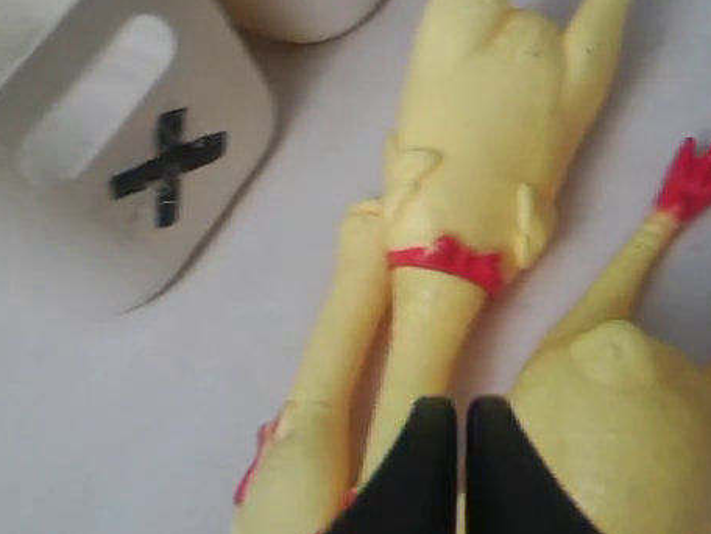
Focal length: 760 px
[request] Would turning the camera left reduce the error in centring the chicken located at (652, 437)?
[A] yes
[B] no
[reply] [B] no
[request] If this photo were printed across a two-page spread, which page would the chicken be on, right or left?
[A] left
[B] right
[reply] [B] right
